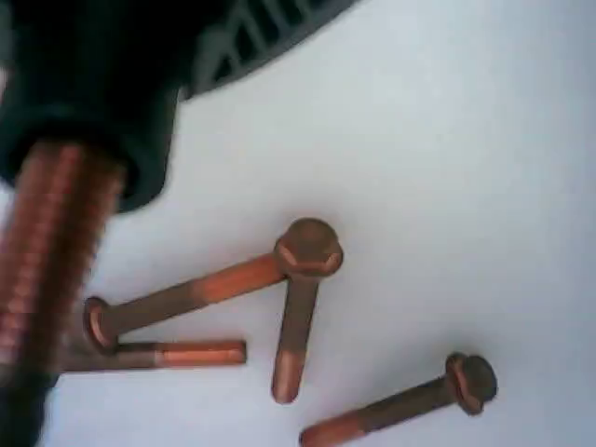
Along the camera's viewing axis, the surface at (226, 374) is 22 cm out.
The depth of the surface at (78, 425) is 20 cm.
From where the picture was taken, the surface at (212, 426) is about 21 cm away.
